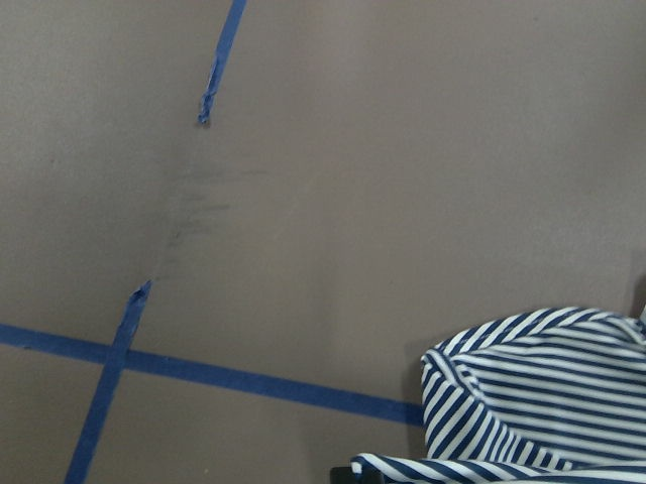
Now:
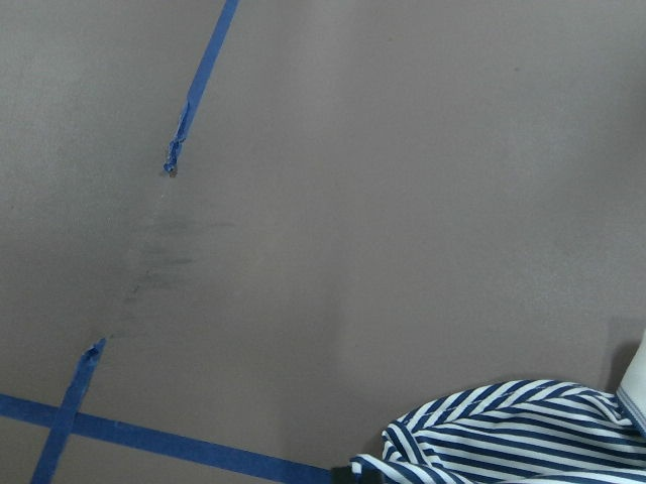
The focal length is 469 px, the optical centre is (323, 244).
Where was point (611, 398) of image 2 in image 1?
[635, 322]
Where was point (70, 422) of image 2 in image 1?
[122, 359]
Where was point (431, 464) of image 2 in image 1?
[468, 384]
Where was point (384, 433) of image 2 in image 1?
[423, 357]
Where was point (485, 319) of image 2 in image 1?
[512, 254]
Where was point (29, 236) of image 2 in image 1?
[71, 187]
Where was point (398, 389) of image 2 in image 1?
[432, 320]
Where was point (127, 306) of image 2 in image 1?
[170, 249]
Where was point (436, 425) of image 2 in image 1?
[471, 350]
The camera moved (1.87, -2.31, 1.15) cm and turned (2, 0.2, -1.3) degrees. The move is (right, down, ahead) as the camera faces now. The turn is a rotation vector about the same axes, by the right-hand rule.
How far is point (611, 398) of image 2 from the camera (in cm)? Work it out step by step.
In image 1: (635, 322)
Lens distortion: small
Corrected for the turn = (635, 322) rotated by (-2, -0.2, 1.3) degrees = (633, 346)
Disparity in y = 346 − 398 = -52 px
Pixels from centre = 346 − 244 = 102 px
Depth = (focal length × move down − pixels from centre × move ahead) / disparity = (469 × (-2.31) − 102 × 1.15) / (-52) = (-1083.39 − 117.3) / (-52) = -1200.69 / (-52) = 23.1 cm
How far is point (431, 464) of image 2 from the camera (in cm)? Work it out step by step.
In image 1: (468, 384)
Lens distortion: small
Corrected for the turn = (468, 384) rotated by (-2, -0.2, 1.3) degrees = (464, 405)
Disparity in y = 405 − 464 = -59 px
Pixels from centre = 405 − 244 = 161 px
Depth = (focal length × move down − pixels from centre × move ahead) / disparity = (469 × (-2.31) − 161 × 1.15) / (-59) = (-1083.39 − 185.15) / (-59) = -1268.54 / (-59) = 21.5 cm
